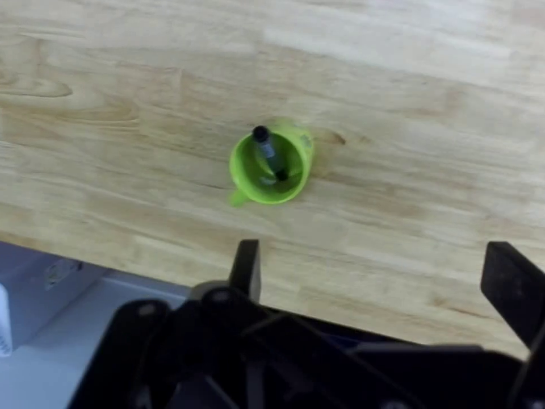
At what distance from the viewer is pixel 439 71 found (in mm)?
477

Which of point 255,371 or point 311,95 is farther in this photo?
point 311,95

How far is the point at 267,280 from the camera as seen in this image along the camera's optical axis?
628 millimetres

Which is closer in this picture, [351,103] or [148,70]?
[351,103]

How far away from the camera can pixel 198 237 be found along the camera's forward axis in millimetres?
623

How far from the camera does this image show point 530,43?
0.448 m

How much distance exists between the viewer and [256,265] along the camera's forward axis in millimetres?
142

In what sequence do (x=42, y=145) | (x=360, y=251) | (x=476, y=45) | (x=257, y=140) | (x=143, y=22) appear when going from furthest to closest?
(x=42, y=145)
(x=360, y=251)
(x=143, y=22)
(x=476, y=45)
(x=257, y=140)

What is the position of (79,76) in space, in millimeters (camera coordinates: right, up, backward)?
(-255, 169, -570)

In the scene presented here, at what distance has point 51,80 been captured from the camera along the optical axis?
581 mm

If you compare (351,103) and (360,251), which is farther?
(360,251)

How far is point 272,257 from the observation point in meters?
0.611

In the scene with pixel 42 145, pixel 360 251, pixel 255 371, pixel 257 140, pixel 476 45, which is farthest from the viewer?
pixel 42 145

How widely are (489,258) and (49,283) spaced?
1.267m

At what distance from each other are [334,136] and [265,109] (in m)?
0.094

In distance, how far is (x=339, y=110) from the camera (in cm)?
51.6

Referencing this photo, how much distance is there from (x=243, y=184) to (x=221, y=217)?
14.0cm

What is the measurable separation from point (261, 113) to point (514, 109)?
30.4cm

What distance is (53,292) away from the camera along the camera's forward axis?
122.5cm

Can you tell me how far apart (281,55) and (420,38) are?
163 mm

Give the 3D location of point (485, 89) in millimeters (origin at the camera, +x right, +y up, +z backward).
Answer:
(249, 134, -474)

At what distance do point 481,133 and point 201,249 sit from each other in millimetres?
413

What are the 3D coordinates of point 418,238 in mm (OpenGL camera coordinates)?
(199, -47, -556)
